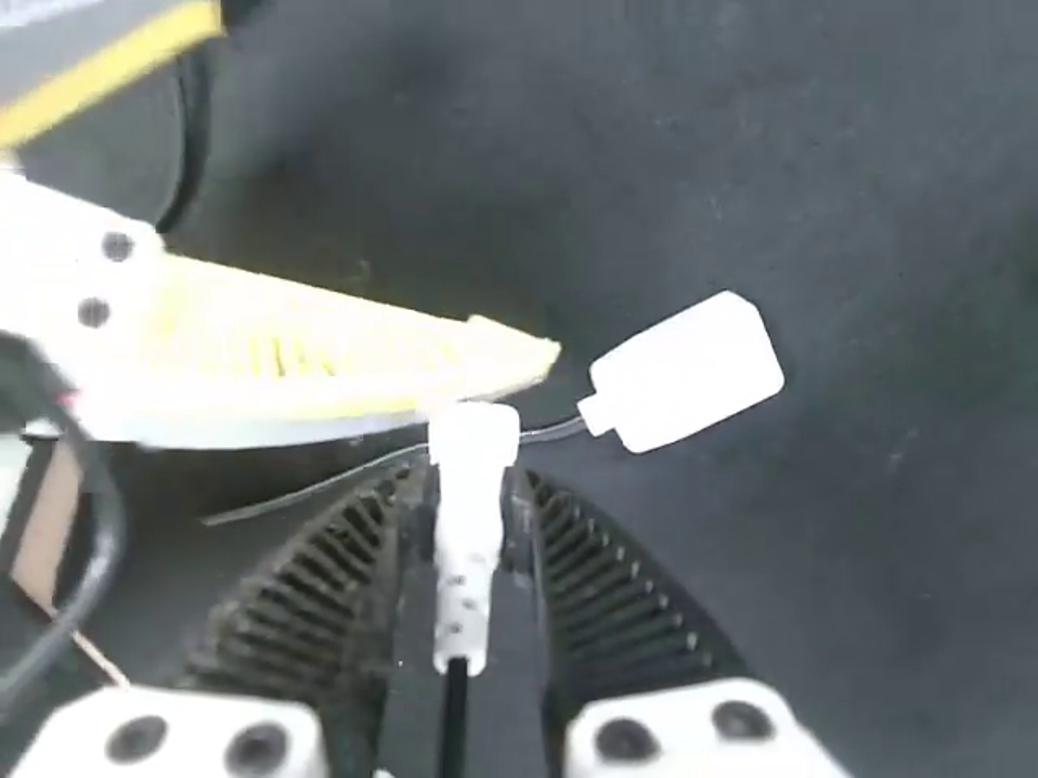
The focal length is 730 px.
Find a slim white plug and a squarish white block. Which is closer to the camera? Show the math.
Slim white plug: pixel (472, 559), depth ≈ 12.7 cm
Squarish white block: pixel (685, 373), depth ≈ 21.2 cm
Comparison: 12.7 < 21.2
Closer to the camera: slim white plug
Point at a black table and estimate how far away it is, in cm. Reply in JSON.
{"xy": [844, 195], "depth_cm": 21.5}
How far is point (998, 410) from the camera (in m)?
0.24
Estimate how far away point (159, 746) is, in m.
0.07
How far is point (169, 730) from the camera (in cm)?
7.2
